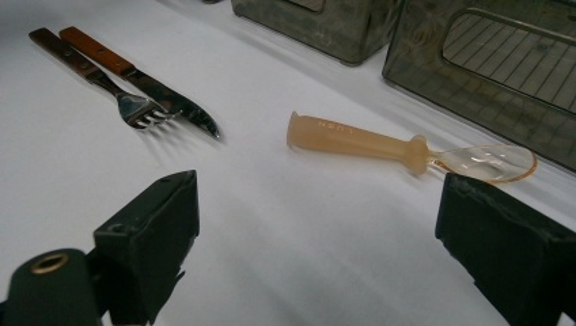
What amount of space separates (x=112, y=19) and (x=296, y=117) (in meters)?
0.244

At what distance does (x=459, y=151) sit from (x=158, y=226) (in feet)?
0.554

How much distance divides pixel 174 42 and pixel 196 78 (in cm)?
6.1

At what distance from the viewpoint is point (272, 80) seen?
0.721 feet

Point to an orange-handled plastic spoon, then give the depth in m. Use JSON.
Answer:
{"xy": [367, 143], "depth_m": 0.168}

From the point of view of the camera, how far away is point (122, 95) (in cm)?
20.7

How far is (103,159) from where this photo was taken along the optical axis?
6.88 inches

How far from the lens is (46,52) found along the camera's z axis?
0.252m

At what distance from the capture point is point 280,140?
0.181 meters

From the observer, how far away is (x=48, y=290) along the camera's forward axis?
0.050 meters

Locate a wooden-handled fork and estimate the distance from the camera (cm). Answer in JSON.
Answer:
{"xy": [128, 103], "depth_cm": 20.2}

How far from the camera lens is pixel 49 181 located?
6.50 inches

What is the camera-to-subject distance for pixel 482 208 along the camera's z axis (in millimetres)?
73

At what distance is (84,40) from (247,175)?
20.1 centimetres

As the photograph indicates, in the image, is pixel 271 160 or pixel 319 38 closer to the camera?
pixel 271 160

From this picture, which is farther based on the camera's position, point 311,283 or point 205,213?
point 205,213

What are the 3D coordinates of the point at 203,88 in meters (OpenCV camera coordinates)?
(-0.062, -0.054, 0.215)

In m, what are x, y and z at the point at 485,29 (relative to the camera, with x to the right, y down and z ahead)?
(0.177, -0.120, 0.263)

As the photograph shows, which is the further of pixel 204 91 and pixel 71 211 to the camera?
pixel 204 91
